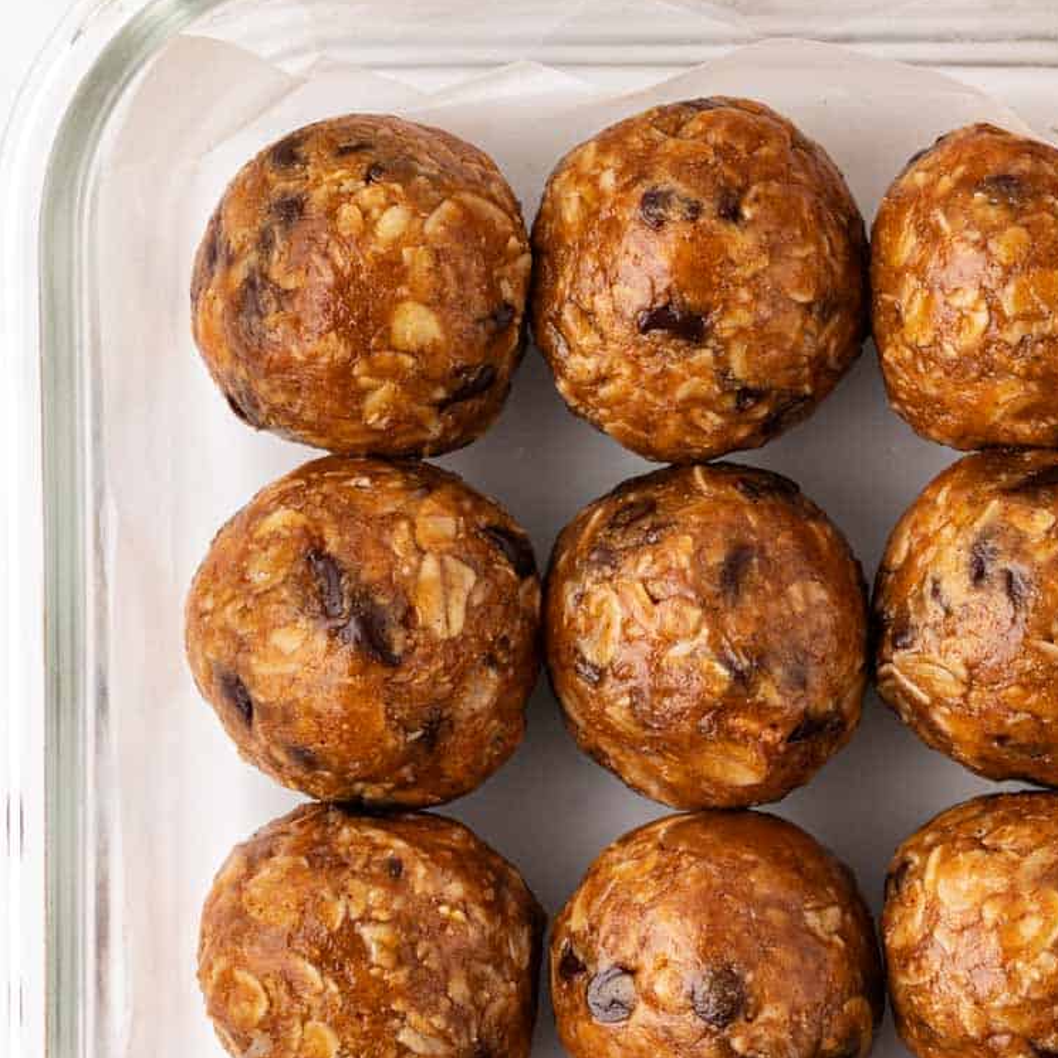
Do you know how wide the energy ball at column 699, row 279 is, in millimeters?
Approximately 39mm.
From the camera, how far is the energy ball at column 699, row 279, in millimeters?
Approximately 362mm.
